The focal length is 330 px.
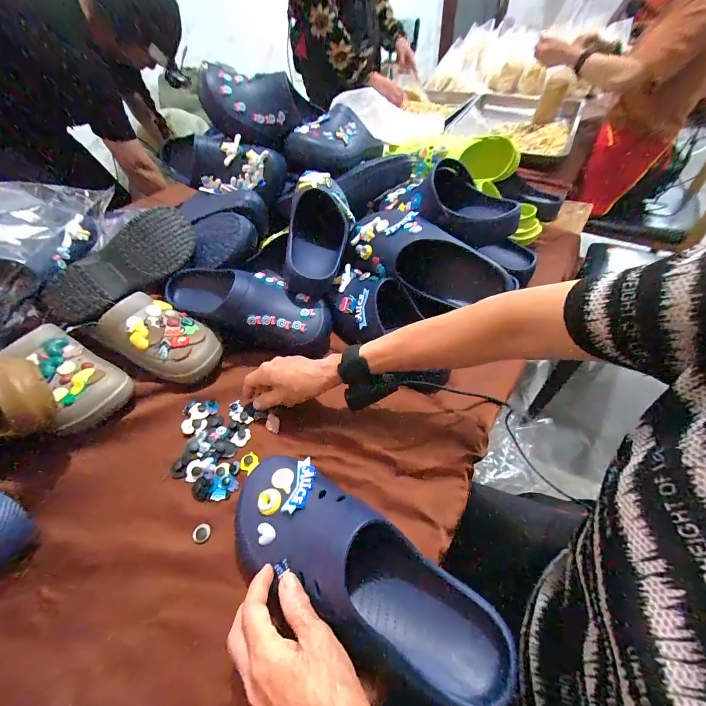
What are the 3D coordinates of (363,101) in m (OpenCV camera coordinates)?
(0.035, -0.856, 1.117)

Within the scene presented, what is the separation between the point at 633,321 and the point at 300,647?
13.22 inches

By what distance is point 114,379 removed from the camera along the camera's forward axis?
1.558 ft

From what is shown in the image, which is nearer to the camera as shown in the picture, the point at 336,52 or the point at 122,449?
the point at 122,449

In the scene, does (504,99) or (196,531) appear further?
(504,99)

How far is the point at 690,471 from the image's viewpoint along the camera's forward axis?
18.4cm

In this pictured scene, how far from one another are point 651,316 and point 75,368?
2.129ft

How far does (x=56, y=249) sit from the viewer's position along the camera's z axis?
0.522 metres

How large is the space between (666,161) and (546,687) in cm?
156.9

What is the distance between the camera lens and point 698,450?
183 millimetres

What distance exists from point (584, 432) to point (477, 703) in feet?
3.408

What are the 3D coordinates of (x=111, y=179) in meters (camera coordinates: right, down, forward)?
(-0.959, -0.691, 1.308)

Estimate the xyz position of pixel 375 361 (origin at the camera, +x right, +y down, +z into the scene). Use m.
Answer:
(0.026, 0.010, 0.381)

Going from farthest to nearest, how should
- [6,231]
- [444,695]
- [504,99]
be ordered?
[504,99], [6,231], [444,695]

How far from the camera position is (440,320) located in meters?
0.360

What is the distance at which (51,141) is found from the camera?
1155 millimetres

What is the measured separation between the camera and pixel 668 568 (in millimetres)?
182

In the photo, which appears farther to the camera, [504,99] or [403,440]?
[504,99]

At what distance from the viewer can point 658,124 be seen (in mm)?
1123

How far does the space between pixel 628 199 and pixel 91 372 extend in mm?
1612

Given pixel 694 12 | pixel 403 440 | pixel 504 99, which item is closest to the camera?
pixel 403 440

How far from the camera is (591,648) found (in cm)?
24.2

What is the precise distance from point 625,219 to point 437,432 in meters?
1.251
